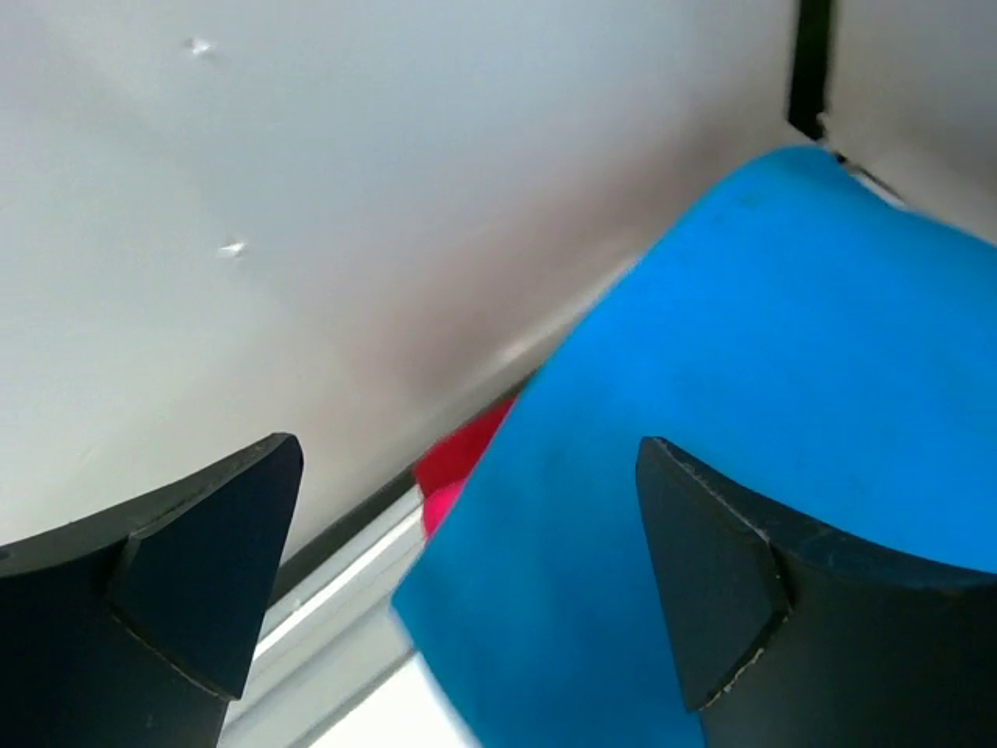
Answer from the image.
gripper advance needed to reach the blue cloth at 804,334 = 55 mm.
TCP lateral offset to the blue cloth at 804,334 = 108 mm to the right.
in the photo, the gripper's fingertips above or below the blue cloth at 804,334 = Below.
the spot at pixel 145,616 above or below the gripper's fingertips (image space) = Below.
